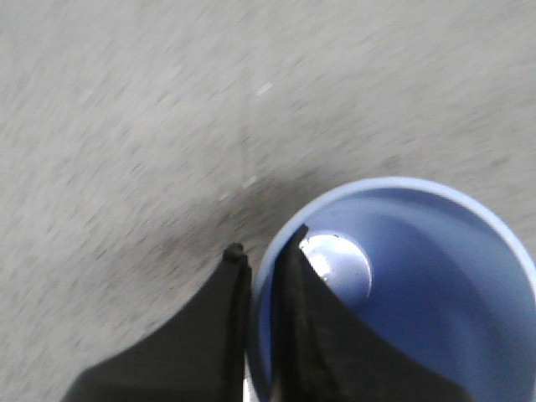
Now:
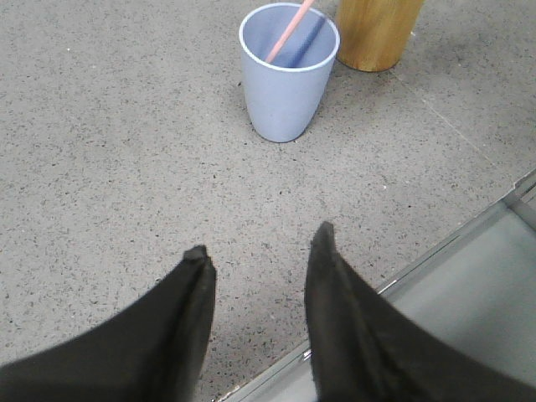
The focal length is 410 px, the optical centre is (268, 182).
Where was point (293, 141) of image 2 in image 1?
out of view
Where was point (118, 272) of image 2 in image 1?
out of view
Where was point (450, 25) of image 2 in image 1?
out of view
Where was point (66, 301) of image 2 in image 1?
out of view
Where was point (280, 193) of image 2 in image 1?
out of view
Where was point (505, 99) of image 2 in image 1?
out of view
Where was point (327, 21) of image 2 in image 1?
out of view
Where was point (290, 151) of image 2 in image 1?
out of view
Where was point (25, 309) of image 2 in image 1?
out of view
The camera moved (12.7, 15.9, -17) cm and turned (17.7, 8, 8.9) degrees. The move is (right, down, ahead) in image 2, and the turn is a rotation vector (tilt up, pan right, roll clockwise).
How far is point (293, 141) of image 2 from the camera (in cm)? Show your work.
In image 1: out of view, so can't triangulate
Estimated depth: about 39.8 cm
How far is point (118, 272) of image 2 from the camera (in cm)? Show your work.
In image 1: out of view, so can't triangulate
Estimated depth: about 32.1 cm
